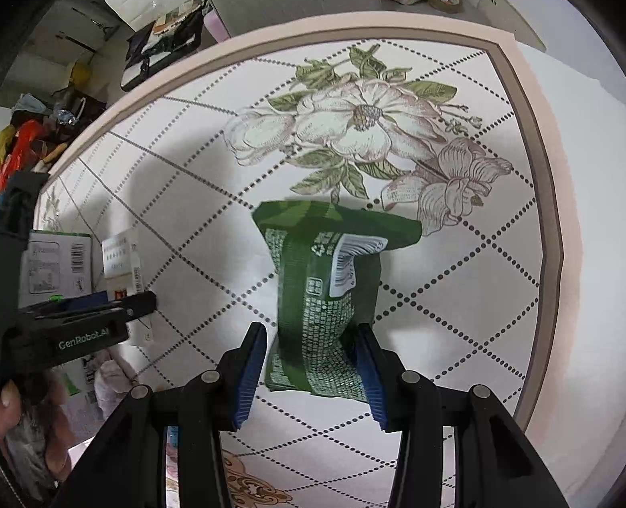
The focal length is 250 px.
**Question:** Determine whether the point at <216, 236> is positioned at a distance of less than 8 cm from the camera.
[1] No
[2] Yes
**Answer:** 1

**Question:** The point at <124, 196> or the point at <506, 192>, farther from camera?
[1] the point at <124, 196>
[2] the point at <506, 192>
**Answer:** 1

**Question:** Tell me the distance from the camera to the point at <418, 456>.
[1] 19.3 cm
[2] 4.1 cm
[3] 8.8 cm
[4] 42.0 cm
**Answer:** 2

**Question:** If I'm looking through this camera, how far away is the point at <169, 305>?
[1] 32.6 cm
[2] 8.1 cm
[3] 16.2 cm
**Answer:** 3

**Question:** need distance the point at <265, 406> to the point at <216, 236>
[1] 12.1 cm
[2] 46.8 cm
[3] 91.8 cm
[4] 23.8 cm
**Answer:** 1

